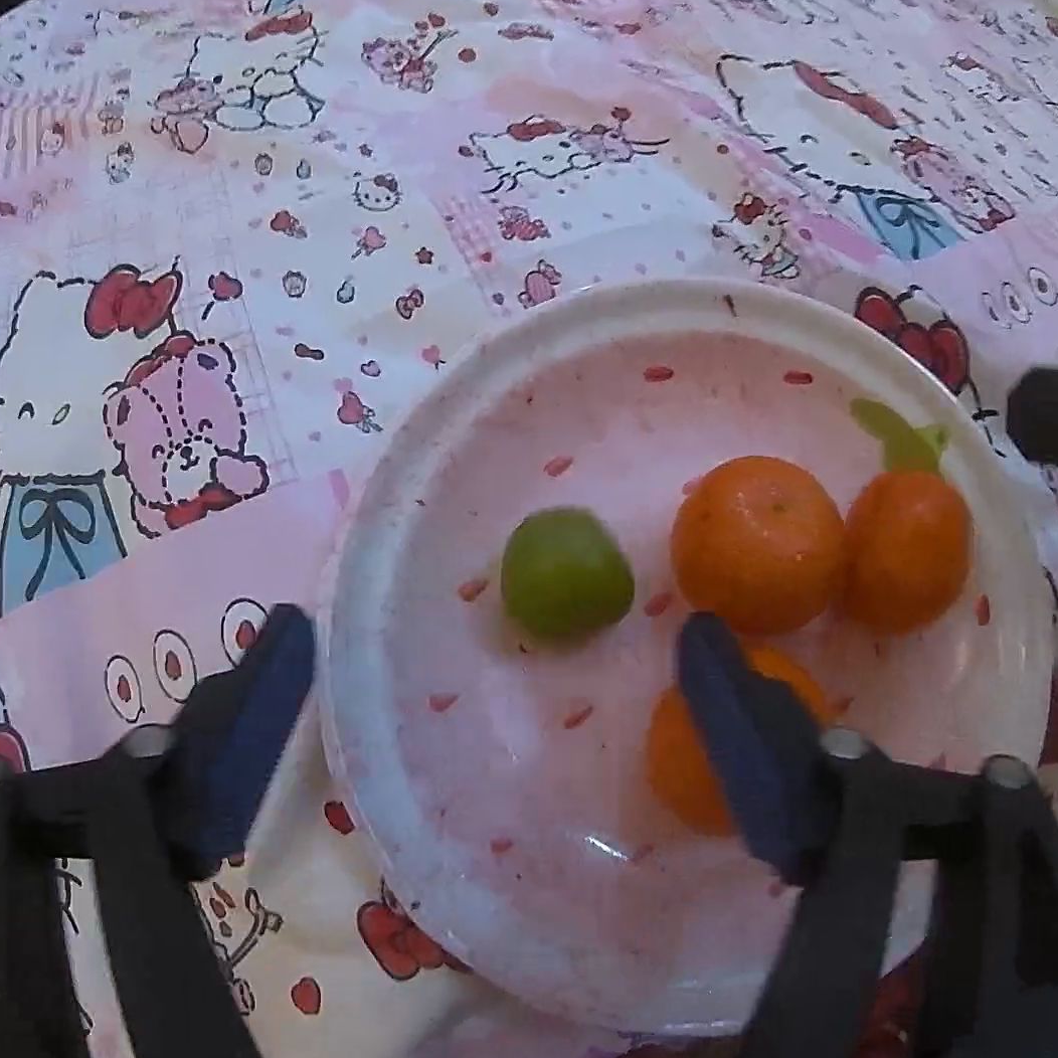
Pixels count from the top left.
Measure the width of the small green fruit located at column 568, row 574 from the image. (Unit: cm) approx. 2.9 cm
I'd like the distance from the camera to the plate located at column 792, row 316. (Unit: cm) approx. 16.9 cm
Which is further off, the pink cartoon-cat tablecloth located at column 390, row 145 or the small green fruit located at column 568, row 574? the pink cartoon-cat tablecloth
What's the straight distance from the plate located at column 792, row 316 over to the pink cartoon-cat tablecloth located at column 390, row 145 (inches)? approx. 6.5 in
